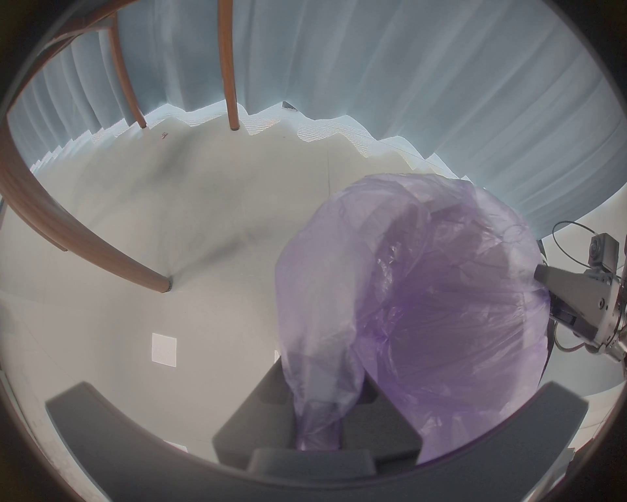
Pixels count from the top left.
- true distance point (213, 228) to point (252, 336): 0.204m
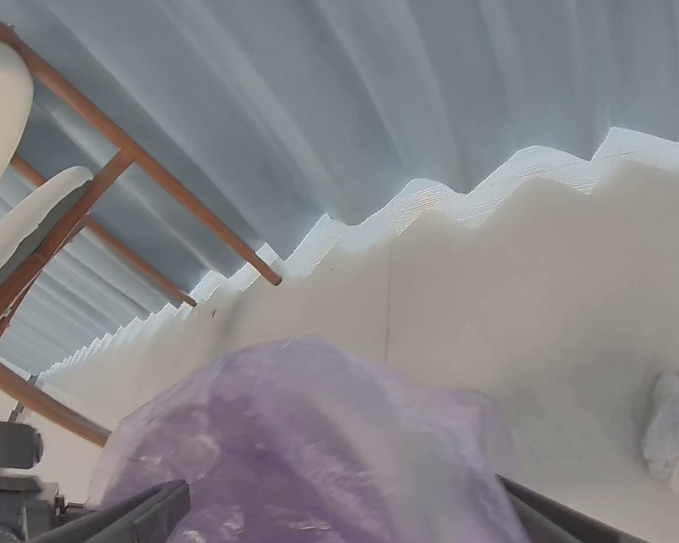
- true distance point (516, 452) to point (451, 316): 0.201m
